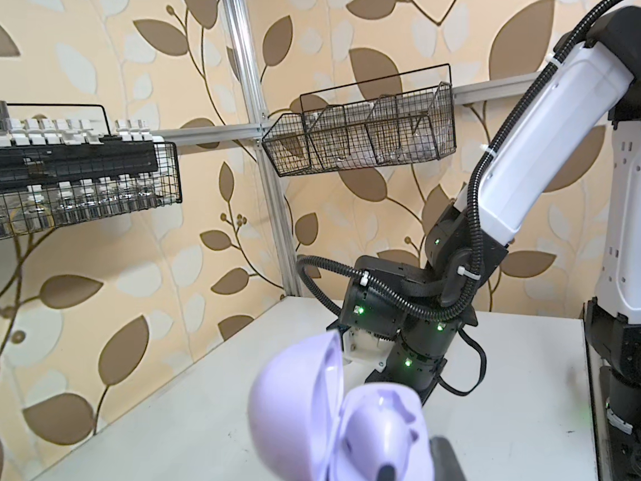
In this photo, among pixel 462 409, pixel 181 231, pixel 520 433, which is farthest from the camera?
pixel 181 231

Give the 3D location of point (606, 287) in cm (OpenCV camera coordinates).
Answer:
(31.8, 4.9, 36.5)

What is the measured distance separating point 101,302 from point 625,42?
0.791 metres

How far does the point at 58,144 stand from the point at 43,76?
21.8cm

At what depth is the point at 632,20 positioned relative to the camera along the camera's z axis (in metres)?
0.267

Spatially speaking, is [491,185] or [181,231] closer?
[491,185]

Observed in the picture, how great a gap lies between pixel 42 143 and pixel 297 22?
57.8 cm

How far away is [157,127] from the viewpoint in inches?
30.94

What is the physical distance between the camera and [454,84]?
0.698m

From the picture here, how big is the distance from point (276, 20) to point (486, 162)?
72.8 cm

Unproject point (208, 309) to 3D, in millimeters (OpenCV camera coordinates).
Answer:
(-235, 145, 875)

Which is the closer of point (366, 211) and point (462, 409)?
point (462, 409)

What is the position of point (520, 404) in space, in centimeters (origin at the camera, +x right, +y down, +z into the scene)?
(28.1, 21.4, 47.6)

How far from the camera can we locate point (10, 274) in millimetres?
610

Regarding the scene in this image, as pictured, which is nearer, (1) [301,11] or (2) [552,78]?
(2) [552,78]

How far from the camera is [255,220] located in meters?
0.994

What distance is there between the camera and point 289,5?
86.6 cm

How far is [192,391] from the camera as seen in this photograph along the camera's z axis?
0.714 metres

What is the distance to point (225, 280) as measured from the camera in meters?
0.912

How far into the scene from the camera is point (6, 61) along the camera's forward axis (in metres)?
0.610

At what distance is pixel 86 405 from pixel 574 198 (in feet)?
2.995

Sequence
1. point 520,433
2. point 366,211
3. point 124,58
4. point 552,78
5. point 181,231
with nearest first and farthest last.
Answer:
point 552,78
point 520,433
point 124,58
point 181,231
point 366,211

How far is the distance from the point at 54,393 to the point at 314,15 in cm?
80.7
